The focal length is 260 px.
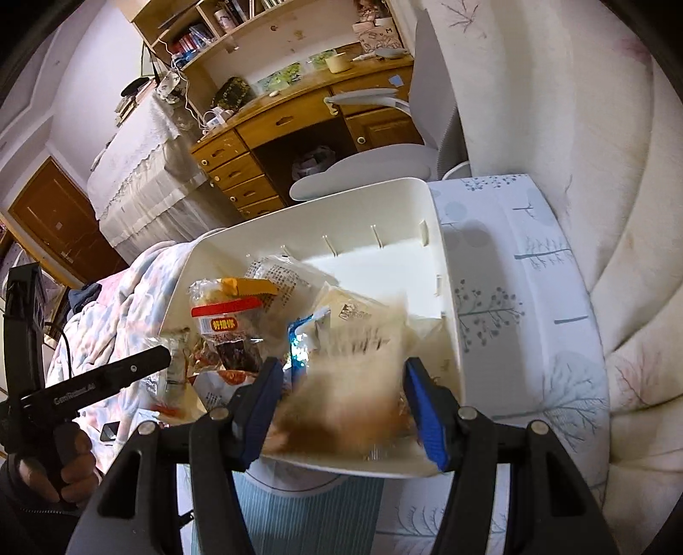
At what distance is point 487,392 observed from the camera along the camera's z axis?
191 millimetres

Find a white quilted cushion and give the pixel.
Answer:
(598, 213)

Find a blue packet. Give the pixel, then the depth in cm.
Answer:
(298, 341), 21.4 cm

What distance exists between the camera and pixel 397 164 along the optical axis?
0.379 meters

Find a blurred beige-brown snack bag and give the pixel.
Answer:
[350,384]

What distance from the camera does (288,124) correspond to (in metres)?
0.954

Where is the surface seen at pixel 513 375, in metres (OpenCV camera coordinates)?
(0.152, 0.073, 0.188)

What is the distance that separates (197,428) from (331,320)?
15.8 cm

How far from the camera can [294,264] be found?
12.28 inches

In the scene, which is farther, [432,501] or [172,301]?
[172,301]

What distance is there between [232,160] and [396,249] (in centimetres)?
122.5

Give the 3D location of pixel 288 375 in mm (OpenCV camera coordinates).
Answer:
(-46, 70, 213)

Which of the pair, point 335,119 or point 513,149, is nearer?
point 513,149

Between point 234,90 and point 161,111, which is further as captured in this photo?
point 234,90

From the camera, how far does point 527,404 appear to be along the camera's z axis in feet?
0.557

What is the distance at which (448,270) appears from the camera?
16.6 cm

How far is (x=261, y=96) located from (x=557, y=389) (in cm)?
171.1

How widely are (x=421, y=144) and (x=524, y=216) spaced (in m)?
0.880

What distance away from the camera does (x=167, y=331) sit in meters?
0.270

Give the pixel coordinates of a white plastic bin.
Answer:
[444,273]

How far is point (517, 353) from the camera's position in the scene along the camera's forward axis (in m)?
0.196
